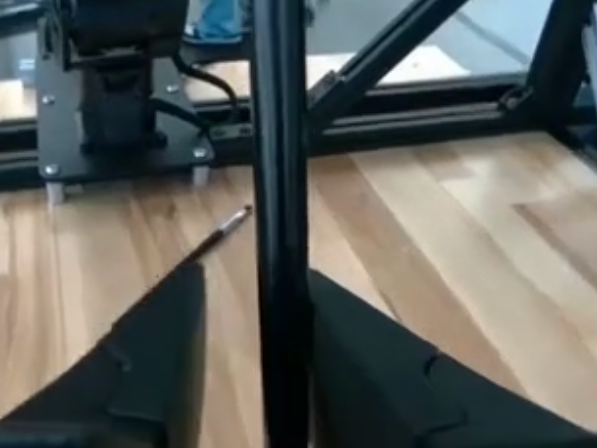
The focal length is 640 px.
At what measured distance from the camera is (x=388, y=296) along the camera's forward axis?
40.0 cm

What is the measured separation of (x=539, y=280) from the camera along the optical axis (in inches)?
16.78

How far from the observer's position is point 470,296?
409 millimetres

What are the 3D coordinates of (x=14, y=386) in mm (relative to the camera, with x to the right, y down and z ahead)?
(-146, 84, 311)

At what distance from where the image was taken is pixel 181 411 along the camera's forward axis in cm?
6.3

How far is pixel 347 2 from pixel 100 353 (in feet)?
11.060

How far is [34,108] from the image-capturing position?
52.8cm

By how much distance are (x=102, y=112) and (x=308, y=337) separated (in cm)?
37.8

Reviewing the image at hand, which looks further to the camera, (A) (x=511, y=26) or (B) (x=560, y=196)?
(A) (x=511, y=26)

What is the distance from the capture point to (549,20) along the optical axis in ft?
1.746

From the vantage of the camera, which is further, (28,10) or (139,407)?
(28,10)

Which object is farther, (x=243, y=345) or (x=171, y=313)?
(x=243, y=345)

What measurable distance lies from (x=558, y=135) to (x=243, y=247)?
12.43 inches

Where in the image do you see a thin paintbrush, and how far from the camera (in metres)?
[212, 239], 0.418 metres

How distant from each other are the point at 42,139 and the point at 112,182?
0.062 metres

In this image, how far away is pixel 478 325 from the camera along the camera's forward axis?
390 mm

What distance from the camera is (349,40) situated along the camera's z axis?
2.856m

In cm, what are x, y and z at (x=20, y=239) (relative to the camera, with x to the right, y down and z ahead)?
(-18.5, 1.1, 39.9)
